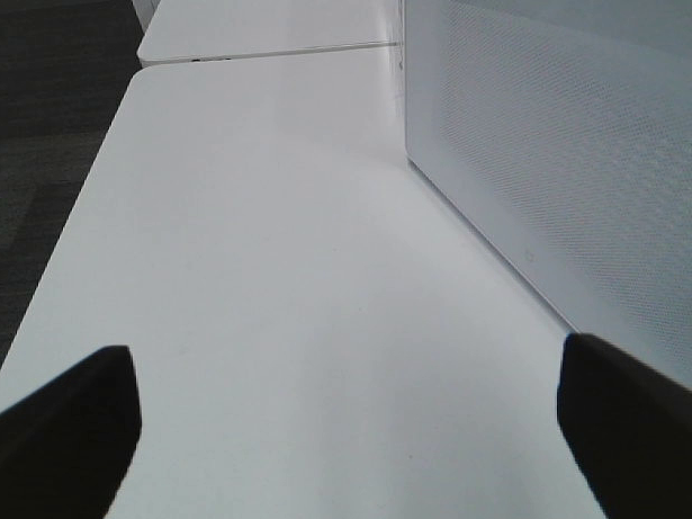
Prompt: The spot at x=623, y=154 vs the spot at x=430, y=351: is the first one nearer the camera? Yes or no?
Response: Yes

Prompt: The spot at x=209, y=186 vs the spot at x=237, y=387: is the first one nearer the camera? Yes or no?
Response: No

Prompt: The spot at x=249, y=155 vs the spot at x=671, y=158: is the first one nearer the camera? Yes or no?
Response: No

